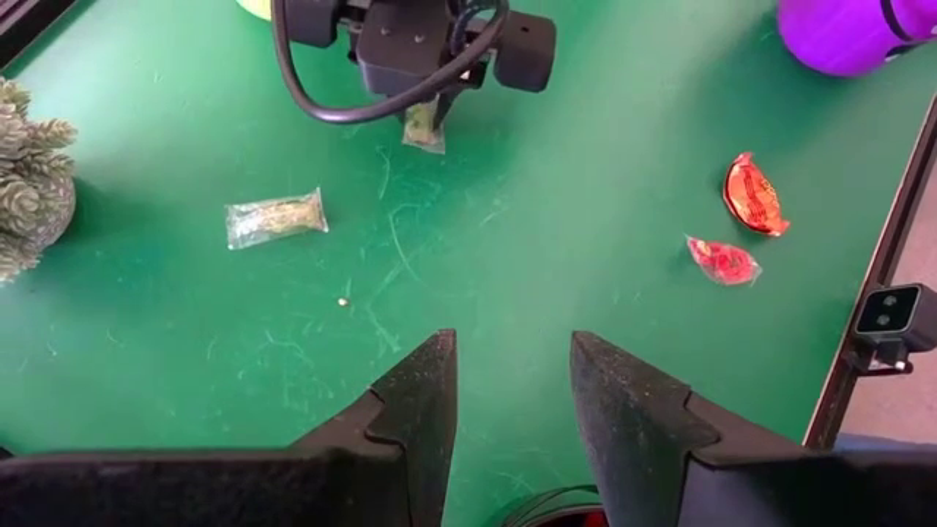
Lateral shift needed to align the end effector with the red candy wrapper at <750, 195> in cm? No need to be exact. right 23
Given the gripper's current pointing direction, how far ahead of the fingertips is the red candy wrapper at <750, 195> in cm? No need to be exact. 31
